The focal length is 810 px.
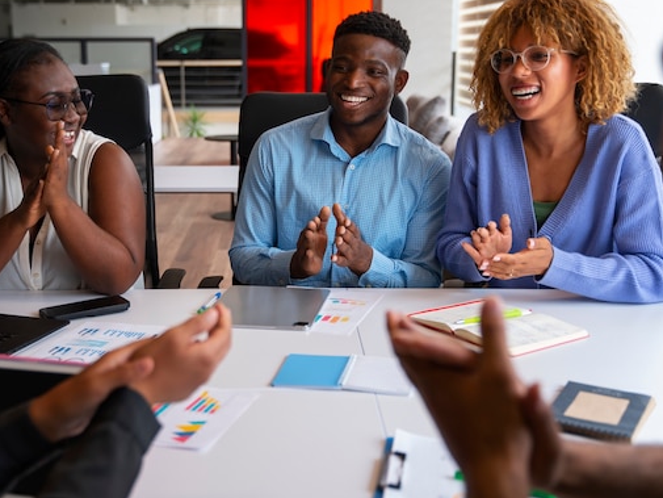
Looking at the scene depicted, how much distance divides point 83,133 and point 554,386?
4.58 ft

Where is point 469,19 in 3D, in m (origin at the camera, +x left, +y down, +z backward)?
(-1.17, -1.96, -6.90)

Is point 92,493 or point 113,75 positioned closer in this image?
point 92,493

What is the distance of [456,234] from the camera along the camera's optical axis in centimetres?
221

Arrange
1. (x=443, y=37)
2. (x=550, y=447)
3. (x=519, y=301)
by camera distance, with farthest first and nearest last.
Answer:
(x=443, y=37), (x=519, y=301), (x=550, y=447)

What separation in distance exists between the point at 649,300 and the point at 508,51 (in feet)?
2.42

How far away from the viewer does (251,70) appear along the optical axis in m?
7.34

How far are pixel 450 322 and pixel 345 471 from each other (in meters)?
0.64

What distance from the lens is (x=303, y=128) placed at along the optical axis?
239 cm

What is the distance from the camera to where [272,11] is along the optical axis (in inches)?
283

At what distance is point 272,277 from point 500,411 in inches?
59.7

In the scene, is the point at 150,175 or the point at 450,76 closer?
the point at 150,175

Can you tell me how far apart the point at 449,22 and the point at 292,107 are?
15.0 ft

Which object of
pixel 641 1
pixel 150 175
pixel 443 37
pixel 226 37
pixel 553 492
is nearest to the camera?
pixel 553 492

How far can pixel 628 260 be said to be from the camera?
1968mm

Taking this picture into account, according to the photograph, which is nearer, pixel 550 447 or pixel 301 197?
pixel 550 447

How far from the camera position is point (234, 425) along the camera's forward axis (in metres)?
1.31

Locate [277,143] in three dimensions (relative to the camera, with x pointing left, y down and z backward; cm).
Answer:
(16, -30, -236)

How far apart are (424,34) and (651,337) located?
555 cm

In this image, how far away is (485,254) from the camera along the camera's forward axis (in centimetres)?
191

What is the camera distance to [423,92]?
22.9 ft

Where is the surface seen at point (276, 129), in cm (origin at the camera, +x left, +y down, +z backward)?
(16, -35, -240)

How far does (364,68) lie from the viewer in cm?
228
